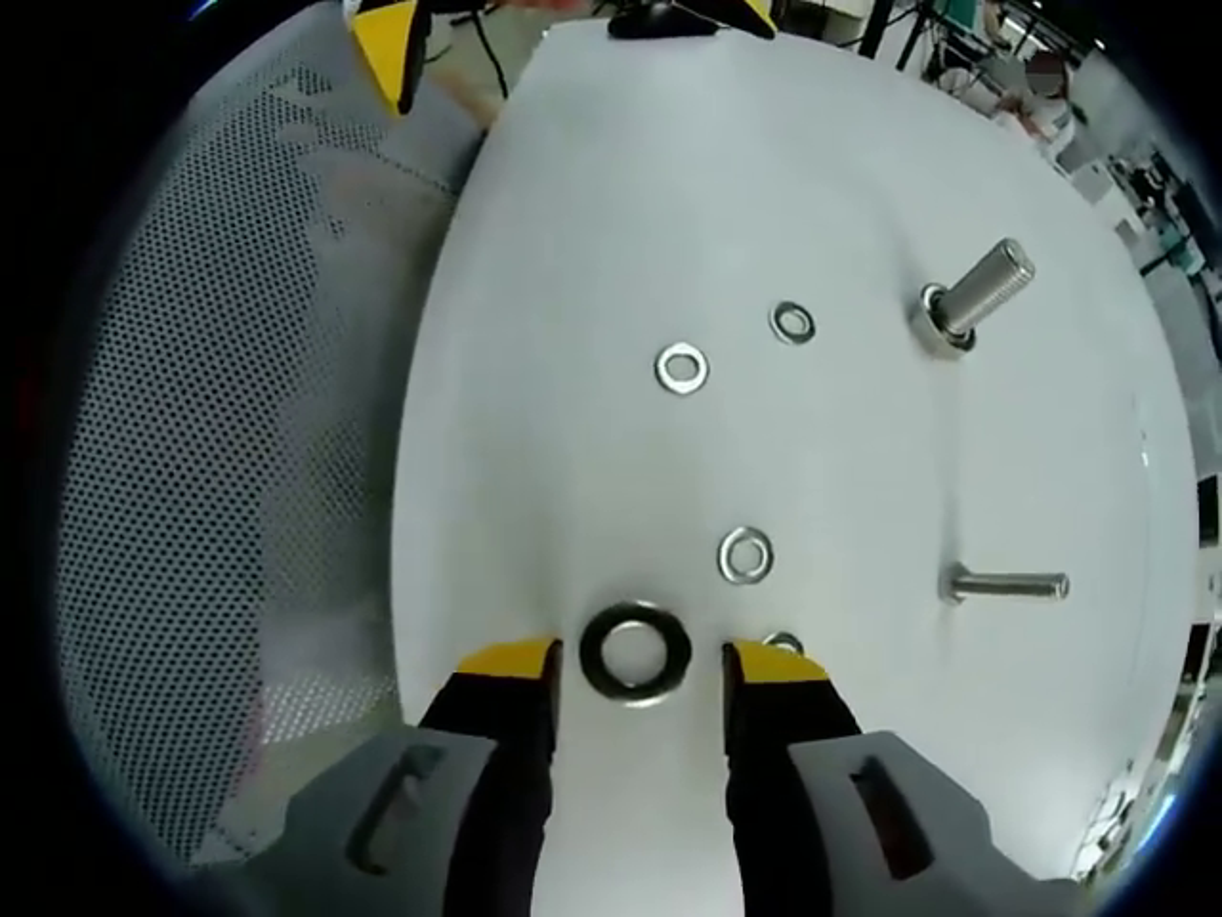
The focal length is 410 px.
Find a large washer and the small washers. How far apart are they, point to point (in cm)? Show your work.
Large washer: at (636, 652), depth ≈ 12.3 cm
Small washers: at (682, 369), depth ≈ 14.0 cm
Offset in the image plane ≈ 9.6 cm
Depth offset = 14.0 - 12.3 = 1.7 cm
Distance = √(offset in the image plane² + depth offset²) = √(9.6² + 1.7²) = 9.7 cm
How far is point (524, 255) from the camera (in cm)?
15.3
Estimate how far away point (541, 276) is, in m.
0.150
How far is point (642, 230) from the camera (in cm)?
15.4
